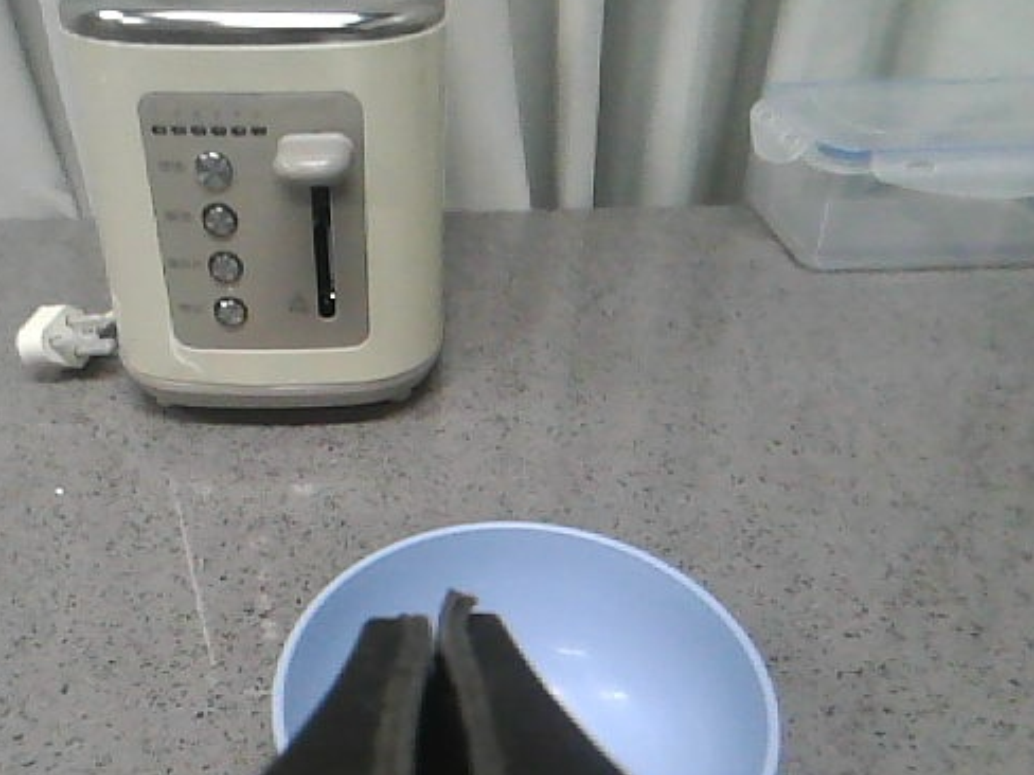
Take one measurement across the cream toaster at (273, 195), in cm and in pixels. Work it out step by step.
Physical size ≈ 14.2 cm
Endpoints: (89, 194), (441, 197)
Size in pixels = √((441 − 89)² + (197 − 194)²) = 352 px
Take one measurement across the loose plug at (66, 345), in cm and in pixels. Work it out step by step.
Physical size ≈ 3.3 cm
Endpoints: (66, 305), (66, 373)
Size in pixels = 373 − 305 = 68 px
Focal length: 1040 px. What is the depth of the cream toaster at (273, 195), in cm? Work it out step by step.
Distance = focal length × physical size / size in pixels = 1040 × 14.2 / 352 = 42.0 cm
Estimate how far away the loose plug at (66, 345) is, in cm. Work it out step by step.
Distance = focal length × physical size / size in pixels = 1040 × 3.3 / 68 = 50.5 cm
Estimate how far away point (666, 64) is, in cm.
64.8
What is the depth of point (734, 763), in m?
0.279
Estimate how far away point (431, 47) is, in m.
0.396
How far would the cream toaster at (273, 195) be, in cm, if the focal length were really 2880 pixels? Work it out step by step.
Distance = focal length × physical size / size in pixels = 2880 × 14.2 / 352 = 116.2 cm
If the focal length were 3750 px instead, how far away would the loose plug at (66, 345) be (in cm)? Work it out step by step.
Distance = focal length × physical size / size in pixels = 3750 × 3.3 / 68 = 182.0 cm
